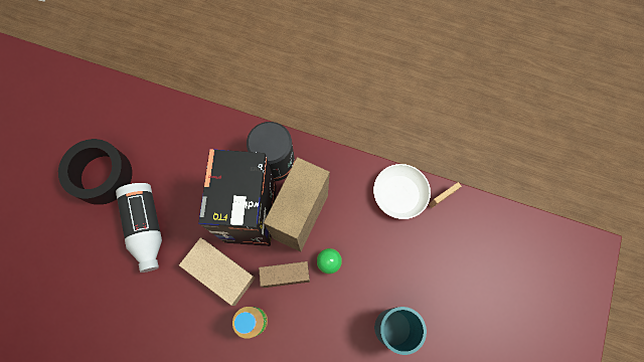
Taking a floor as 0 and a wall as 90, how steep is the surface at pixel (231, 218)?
0 deg

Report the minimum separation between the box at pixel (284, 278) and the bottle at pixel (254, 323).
3 centimetres

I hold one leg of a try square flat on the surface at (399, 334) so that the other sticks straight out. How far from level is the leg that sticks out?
90 deg

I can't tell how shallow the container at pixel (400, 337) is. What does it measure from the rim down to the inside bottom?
9 centimetres

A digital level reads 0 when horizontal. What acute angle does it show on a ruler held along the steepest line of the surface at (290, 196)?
0 deg

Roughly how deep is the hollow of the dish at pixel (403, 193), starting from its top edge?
2 centimetres

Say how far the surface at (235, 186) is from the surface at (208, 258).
18 centimetres

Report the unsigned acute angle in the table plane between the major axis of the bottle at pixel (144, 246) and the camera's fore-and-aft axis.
18 deg

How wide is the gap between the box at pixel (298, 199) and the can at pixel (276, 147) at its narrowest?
3 centimetres

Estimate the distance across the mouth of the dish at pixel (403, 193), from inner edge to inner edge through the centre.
10 centimetres

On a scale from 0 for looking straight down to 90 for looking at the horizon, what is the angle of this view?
16 deg

